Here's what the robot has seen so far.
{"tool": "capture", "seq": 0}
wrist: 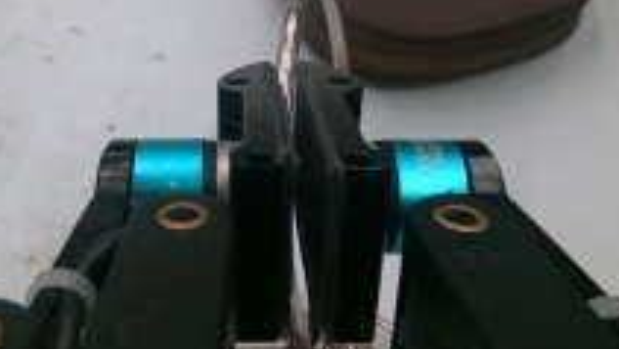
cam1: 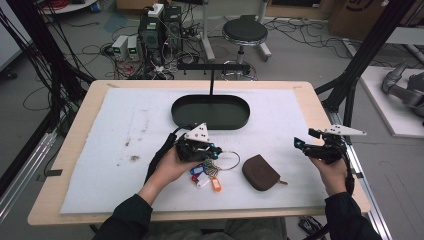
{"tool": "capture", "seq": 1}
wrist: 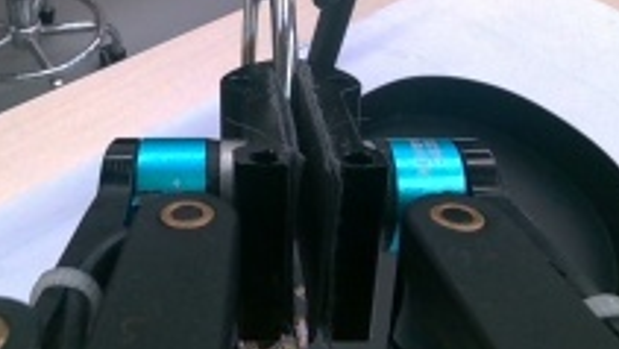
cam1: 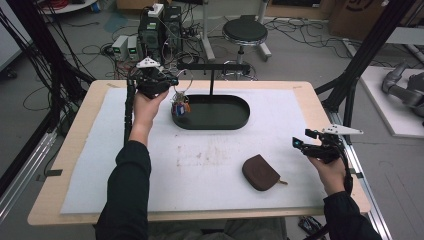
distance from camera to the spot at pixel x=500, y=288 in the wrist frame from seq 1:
0.066 m.
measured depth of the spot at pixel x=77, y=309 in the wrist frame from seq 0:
0.068 m.
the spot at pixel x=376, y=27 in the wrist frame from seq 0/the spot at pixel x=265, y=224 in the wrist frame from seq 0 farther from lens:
The spot at pixel x=376, y=27 in the wrist frame from seq 0.
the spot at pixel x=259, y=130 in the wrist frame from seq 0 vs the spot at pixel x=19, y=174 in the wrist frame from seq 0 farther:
The spot at pixel x=19, y=174 in the wrist frame from seq 0.
